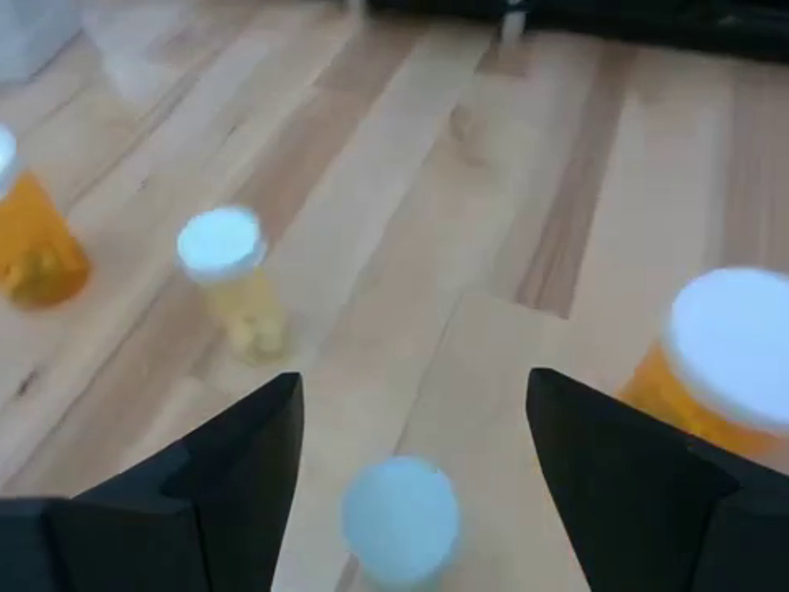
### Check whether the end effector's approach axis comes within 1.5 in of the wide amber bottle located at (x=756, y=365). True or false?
false

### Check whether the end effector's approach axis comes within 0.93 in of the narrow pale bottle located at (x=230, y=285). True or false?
false

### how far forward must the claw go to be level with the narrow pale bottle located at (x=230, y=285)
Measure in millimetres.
65 mm

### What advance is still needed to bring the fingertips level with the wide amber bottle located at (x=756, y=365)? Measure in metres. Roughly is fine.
0.02 m

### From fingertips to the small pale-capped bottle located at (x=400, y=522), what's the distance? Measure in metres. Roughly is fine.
0.03 m

